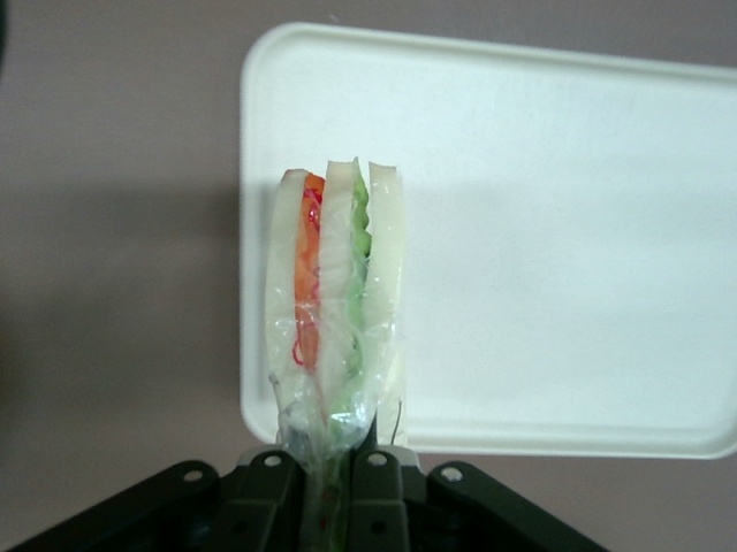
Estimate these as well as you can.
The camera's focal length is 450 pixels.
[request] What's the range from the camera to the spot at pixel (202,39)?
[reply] about 251 mm
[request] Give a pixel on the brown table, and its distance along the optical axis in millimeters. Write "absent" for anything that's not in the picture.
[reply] (114,230), 276 mm
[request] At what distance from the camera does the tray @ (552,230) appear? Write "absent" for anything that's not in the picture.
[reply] about 293 mm
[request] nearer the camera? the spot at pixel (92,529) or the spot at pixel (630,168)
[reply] the spot at pixel (92,529)
